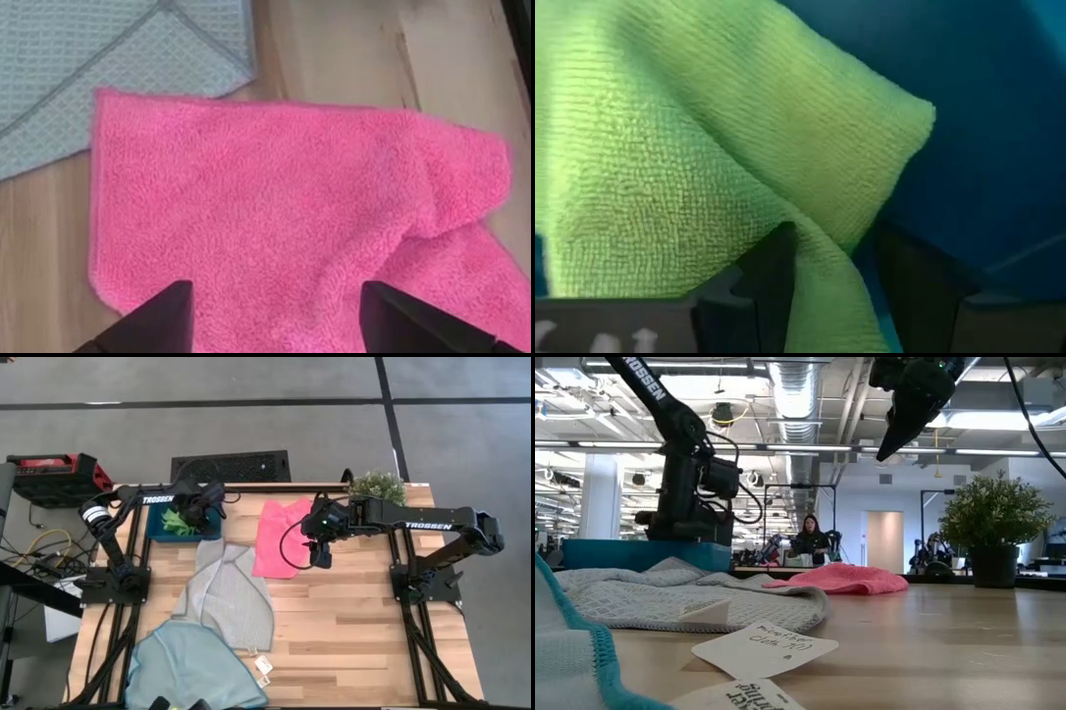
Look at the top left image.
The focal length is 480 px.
Would you say the pink towel at <304, 243> is less than 30 cm from the gripper's fingertips?
yep
